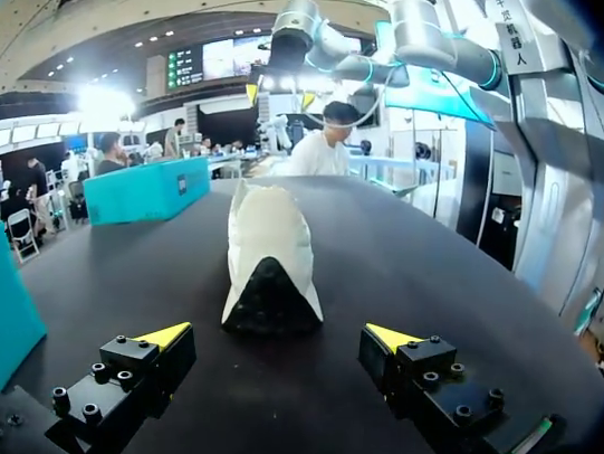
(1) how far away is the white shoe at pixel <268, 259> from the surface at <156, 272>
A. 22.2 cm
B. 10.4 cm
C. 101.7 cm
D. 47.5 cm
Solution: A.
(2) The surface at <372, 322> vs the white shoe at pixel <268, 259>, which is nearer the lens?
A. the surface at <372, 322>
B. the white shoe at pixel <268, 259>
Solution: B.
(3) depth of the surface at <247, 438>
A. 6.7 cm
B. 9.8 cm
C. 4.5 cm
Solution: B.
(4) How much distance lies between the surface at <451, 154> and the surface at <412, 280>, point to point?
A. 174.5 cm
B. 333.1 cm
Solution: B.
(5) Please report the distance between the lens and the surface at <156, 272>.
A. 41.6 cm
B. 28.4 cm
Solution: B.
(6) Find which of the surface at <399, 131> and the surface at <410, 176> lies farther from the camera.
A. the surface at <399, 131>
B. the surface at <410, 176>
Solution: A.
